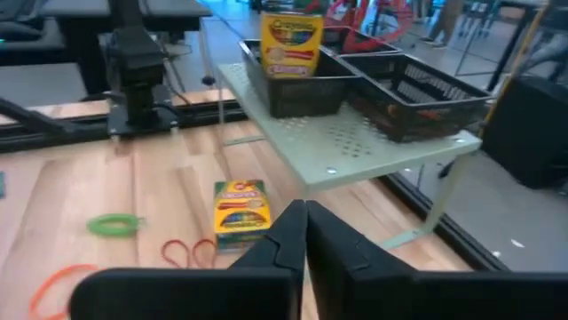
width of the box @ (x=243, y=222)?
Approx. 7.2cm
